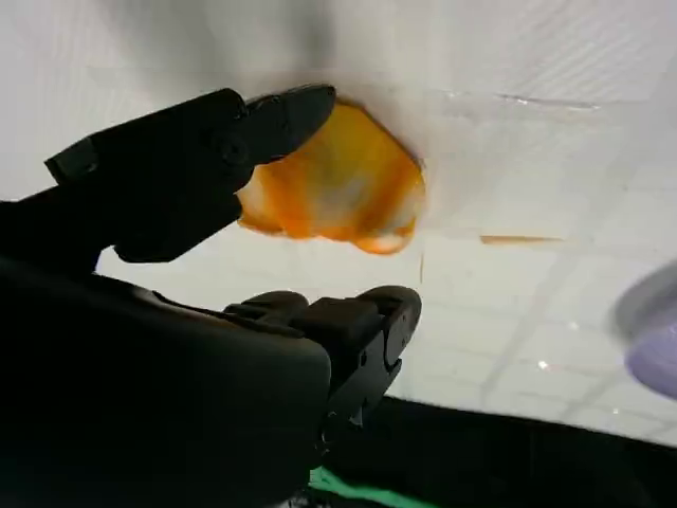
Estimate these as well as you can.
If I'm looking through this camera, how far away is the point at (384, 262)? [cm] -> 27.8 cm
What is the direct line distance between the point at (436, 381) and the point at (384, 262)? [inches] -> 8.9 in
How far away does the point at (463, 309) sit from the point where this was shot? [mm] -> 304 mm
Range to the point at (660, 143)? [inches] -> 6.3 in
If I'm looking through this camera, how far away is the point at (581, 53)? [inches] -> 5.5 in
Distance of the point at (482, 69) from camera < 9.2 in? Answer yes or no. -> yes
